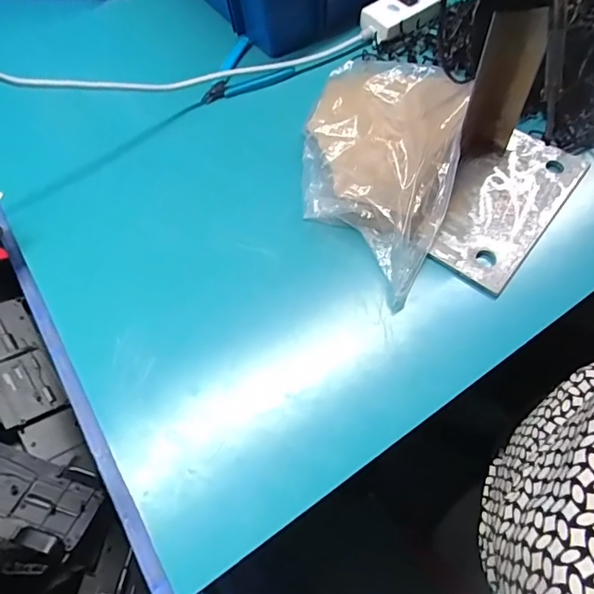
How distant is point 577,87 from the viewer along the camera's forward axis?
495 mm

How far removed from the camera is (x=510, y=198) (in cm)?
47.3

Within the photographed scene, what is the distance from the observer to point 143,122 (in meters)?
0.592

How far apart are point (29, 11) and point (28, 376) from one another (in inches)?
23.91

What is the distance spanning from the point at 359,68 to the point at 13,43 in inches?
24.40

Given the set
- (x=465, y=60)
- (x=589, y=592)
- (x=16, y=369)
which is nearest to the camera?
(x=589, y=592)

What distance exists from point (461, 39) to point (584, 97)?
0.161 m

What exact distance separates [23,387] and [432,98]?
1.681ft

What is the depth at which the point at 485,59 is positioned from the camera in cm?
39.5

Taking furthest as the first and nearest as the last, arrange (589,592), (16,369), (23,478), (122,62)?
(122,62)
(16,369)
(23,478)
(589,592)

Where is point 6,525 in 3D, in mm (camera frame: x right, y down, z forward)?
(-236, 185, 395)

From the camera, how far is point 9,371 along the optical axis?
0.469 metres

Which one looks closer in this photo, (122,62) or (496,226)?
(496,226)

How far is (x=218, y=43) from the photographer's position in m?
0.709

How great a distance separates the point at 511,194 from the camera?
1.557 feet

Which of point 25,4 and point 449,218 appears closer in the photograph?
point 449,218

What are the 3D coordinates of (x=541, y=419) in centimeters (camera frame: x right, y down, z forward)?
(24.4, 12.1, 46.1)

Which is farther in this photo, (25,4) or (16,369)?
(25,4)

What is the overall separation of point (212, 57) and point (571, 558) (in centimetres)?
76.8

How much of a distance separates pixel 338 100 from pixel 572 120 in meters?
0.258

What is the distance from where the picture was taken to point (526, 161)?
1.614 feet

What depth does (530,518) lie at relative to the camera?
0.307 m

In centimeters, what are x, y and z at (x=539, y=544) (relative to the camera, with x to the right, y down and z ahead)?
(14.8, 15.0, 28.4)
